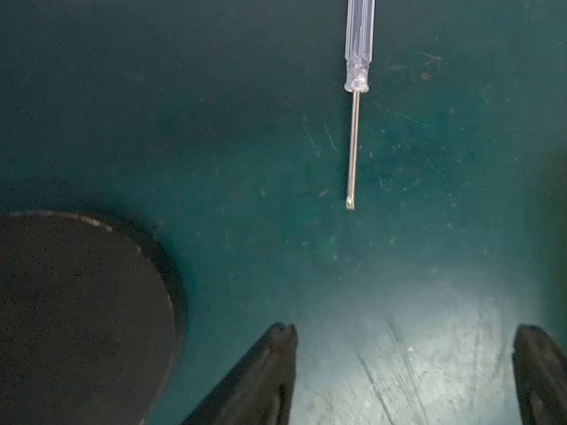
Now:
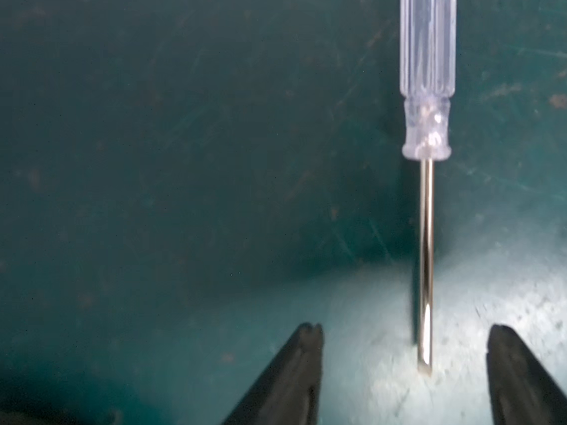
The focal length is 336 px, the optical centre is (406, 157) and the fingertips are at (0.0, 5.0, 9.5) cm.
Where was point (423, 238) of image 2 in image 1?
[352, 133]
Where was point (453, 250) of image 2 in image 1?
[368, 147]
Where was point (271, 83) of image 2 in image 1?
[277, 47]
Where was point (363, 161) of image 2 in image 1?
[323, 93]
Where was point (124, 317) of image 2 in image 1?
[176, 163]
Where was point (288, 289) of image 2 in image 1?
[275, 157]
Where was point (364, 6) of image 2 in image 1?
[328, 18]
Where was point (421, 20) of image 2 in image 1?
[356, 25]
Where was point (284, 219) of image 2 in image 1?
[277, 118]
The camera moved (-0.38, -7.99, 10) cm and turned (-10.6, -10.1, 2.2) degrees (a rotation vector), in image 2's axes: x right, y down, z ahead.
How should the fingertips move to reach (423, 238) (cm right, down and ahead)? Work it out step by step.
Match in image 1: (352, 133)
Lens distortion: small
Corrected for the turn = (352, 133) rotated by (10.6, 10.1, -2.2) degrees = (409, 71)
Parallax in y = 71 − 238 = -167 px
Pixels from centre = 71 − 157 = -86 px
Depth = (focal length × move down − pixels from centre × move ahead) ÷ parallax = (336 × (-7.99) − (-86) × 10) ÷ (-167) = (-2684.64 − (-860)) ÷ (-167) = -1824.64 ÷ (-167) = 10.9 cm
Right of the camera = (x − centre x) × depth ÷ focal length = (423 − 406) × 10.9 ÷ 336 = 0.6 cm
Down from the camera = (y − centre y) × depth ÷ focal length = (238 − 157) × 10.9 ÷ 336 = 2.6 cm
Offset = (right, down, depth) − fingertips = (0.6, 2.6, 10.9) − (0.0, 5.0, 9.5) = (0.6, -2.4, 1.4) cm
Would closing now pinch that exact spot? no
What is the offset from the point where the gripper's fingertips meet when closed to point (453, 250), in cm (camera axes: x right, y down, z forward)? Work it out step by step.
Match in image 1: (368, 147)
Lens distortion: small
Corrected for the turn = (368, 147) rotated by (10.6, 10.1, -2.2) degrees = (426, 84)
Parallax in y = 84 − 250 = -166 px
Pixels from centre = 84 − 157 = -73 px
Depth = (focal length × move down − pixels from centre × move ahead) ÷ parallax = (336 × (-7.99) − (-73) × 10) ÷ (-166) = (-2684.64 − (-730)) ÷ (-166) = -1954.64 ÷ (-166) = 11.8 cm
Right of the camera ≈ 1.7 cm
Down from the camera ≈ 3.0 cm
Offset = (right, down, depth) − fingertips = (1.7, 3.0, 11.8) − (0.0, 5.0, 9.5) = (1.7, -2.0, 2.3) cm
Would closing now pinch that exact spot? no
